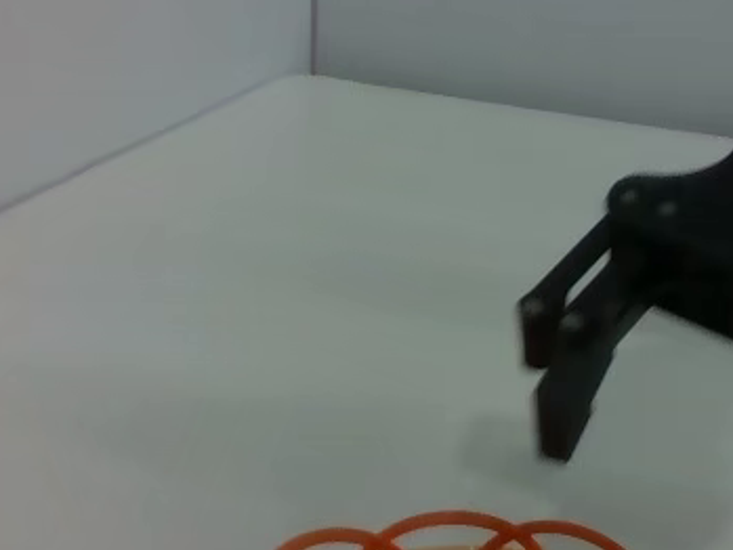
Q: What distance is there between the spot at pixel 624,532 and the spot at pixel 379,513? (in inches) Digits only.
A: 3.3
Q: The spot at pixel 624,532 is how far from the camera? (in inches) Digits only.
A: 16.9
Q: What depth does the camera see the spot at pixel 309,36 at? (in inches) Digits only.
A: 37.9
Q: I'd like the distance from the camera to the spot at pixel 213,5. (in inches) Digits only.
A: 32.3
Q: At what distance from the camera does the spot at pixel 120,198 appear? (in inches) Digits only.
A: 27.6
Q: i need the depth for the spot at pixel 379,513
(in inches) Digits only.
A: 17.0
